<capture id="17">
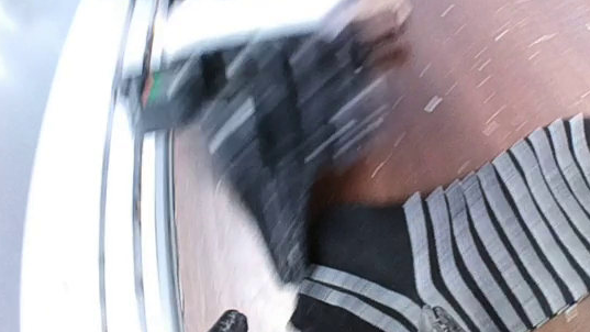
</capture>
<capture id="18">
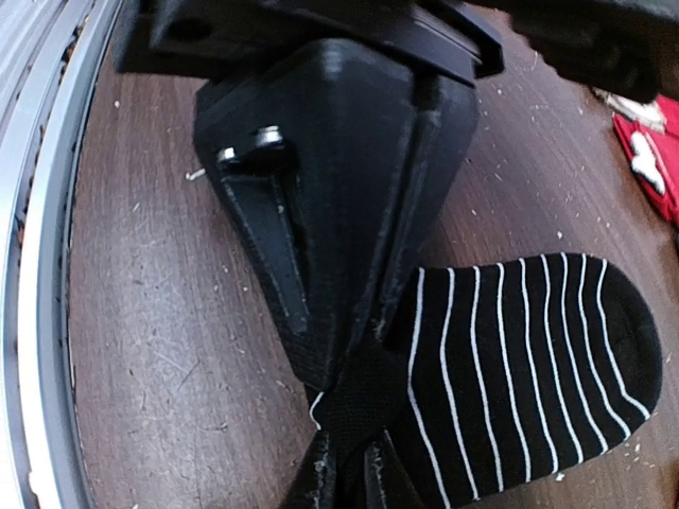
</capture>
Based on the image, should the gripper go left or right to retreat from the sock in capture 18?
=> left
